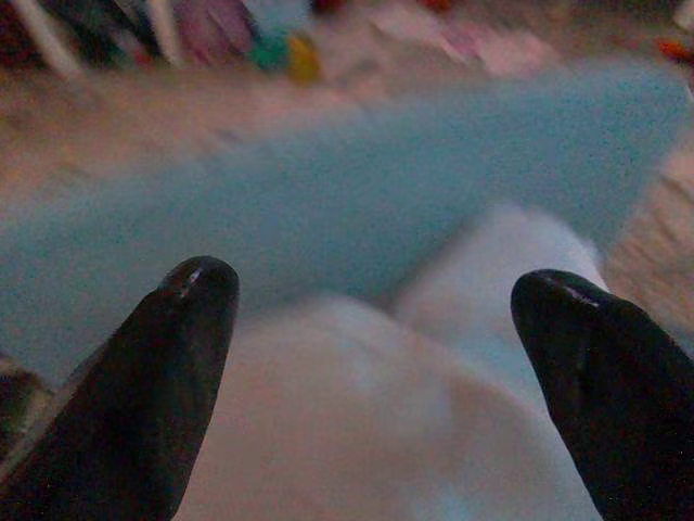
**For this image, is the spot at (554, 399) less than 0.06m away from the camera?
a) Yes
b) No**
b)

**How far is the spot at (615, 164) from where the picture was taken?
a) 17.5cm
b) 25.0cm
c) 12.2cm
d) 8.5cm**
b)

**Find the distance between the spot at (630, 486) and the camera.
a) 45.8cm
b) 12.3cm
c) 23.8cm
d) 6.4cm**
d)

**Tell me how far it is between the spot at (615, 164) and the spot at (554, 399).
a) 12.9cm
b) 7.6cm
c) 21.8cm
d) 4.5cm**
c)

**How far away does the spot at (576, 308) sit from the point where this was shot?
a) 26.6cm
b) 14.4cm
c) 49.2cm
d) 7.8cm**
d)

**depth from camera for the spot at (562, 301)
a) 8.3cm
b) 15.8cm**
a)

